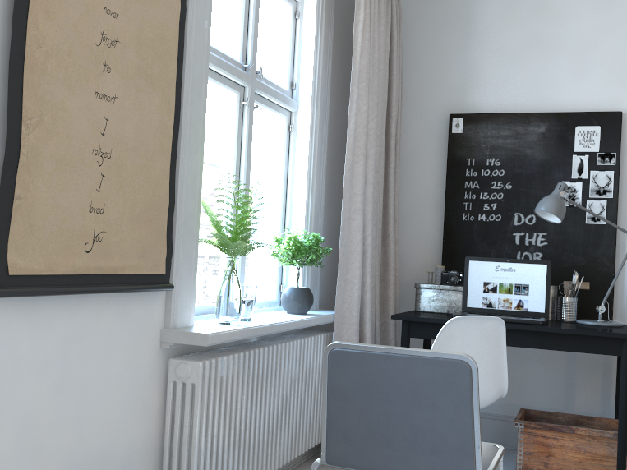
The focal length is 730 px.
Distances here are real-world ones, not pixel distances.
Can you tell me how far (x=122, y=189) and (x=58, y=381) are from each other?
585mm

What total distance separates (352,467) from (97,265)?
0.92m

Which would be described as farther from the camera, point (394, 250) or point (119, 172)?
point (394, 250)

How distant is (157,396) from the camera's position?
2490 millimetres

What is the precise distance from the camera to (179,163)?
2.52m

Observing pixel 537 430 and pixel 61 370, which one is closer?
pixel 61 370

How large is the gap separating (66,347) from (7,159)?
0.57m

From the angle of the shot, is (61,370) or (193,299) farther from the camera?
(193,299)

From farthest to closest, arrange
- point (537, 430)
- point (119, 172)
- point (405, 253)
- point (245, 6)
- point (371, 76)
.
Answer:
point (405, 253) → point (371, 76) → point (537, 430) → point (245, 6) → point (119, 172)

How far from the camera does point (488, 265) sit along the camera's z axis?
382 centimetres

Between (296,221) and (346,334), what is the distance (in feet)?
2.03

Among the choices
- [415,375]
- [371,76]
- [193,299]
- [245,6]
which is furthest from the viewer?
[371,76]

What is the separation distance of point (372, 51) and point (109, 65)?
6.38ft

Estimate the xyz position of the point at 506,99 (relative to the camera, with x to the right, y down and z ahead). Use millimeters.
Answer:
(1122, -790, 4208)

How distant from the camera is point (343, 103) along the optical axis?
13.6ft

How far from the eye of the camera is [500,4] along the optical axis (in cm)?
425

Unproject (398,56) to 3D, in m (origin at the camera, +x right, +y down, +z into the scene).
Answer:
(0.51, -1.06, 4.31)

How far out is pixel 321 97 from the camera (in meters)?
3.76

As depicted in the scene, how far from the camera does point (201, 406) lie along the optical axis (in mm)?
2504

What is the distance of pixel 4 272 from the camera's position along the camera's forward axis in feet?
5.91

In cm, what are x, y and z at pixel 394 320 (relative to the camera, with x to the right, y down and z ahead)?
(46, 48, 406)

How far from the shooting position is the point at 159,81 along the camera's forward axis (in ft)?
7.74

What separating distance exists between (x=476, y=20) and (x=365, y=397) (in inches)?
118
